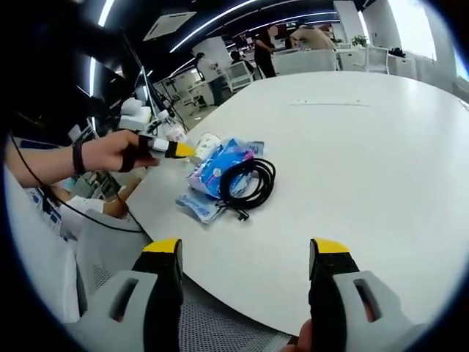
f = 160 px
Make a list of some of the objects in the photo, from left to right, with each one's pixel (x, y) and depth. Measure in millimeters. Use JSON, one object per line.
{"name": "white office chair", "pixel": [185, 97], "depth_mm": 4308}
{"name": "white paper roll", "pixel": [209, 142], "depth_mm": 388}
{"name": "white office chair", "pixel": [237, 75], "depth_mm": 2684}
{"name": "black coiled cable", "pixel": [266, 171], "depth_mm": 291}
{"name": "gray mesh chair", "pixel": [295, 61], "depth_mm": 915}

